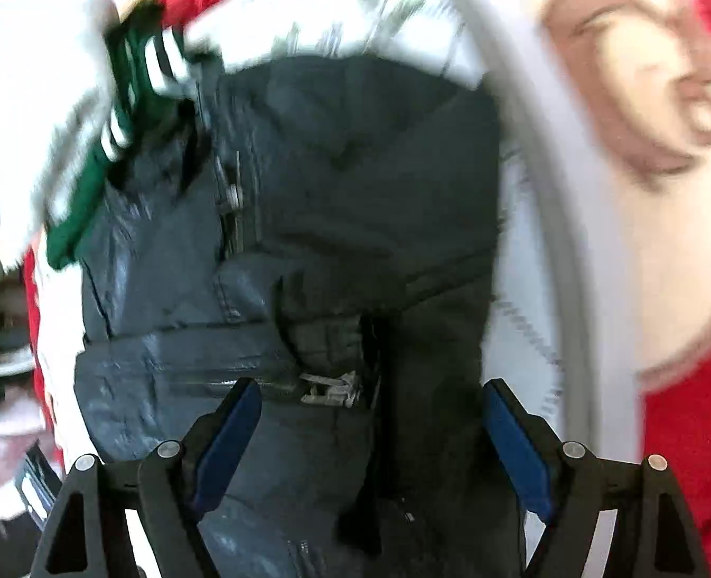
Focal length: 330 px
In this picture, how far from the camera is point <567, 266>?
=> The camera is 13 cm from point <567, 266>.
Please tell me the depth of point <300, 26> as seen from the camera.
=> 18 cm, roughly.
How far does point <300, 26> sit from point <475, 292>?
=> About 23 cm.
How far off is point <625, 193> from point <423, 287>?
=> About 12 cm, straight-line.
